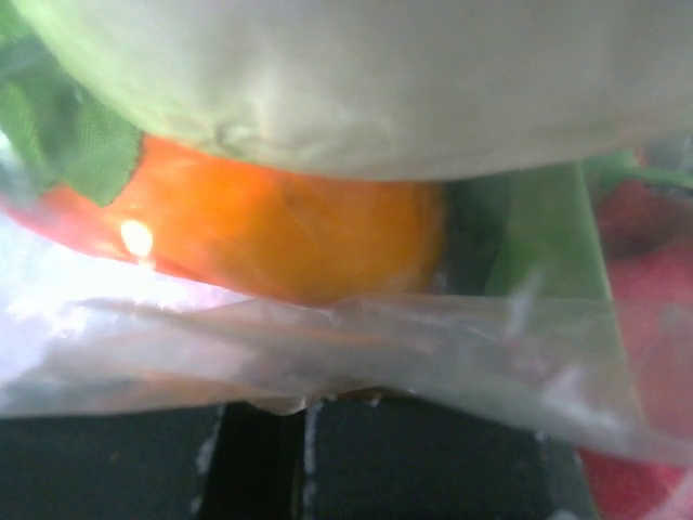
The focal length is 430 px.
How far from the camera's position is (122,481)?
29 mm

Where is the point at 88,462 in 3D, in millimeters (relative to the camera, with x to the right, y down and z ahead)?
(-18, 14, 30)

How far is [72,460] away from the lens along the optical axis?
0.03m

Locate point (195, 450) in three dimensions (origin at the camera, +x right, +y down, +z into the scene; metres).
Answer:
(-0.012, 0.014, 0.032)

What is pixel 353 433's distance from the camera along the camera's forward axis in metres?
0.03

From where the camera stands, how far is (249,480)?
4.8cm

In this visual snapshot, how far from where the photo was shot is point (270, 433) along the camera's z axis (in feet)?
0.15

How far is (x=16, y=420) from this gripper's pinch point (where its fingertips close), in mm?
119

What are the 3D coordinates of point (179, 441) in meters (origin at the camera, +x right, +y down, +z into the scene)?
(-0.012, 0.013, 0.031)

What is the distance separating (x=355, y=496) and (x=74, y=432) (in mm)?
21

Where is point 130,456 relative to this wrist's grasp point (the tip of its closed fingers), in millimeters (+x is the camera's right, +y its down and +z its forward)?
(-10, -4, -119)

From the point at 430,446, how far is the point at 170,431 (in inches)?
0.76

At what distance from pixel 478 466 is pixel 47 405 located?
3.3cm

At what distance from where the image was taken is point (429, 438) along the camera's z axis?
31 millimetres

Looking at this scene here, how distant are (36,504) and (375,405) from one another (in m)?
0.02

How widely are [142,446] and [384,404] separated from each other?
1.8 centimetres

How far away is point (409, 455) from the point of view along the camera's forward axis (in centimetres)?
3.0

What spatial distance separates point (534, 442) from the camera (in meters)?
0.03

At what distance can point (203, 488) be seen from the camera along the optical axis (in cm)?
3.4

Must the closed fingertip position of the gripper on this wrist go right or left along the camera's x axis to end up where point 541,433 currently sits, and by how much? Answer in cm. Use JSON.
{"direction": "right", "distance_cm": 2.1}
